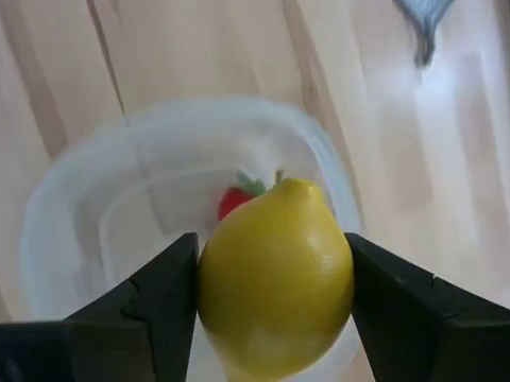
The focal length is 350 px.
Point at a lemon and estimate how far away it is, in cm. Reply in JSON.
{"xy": [276, 264], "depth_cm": 8.1}
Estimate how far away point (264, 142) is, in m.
0.23
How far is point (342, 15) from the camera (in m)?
0.25
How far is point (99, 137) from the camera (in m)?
0.20
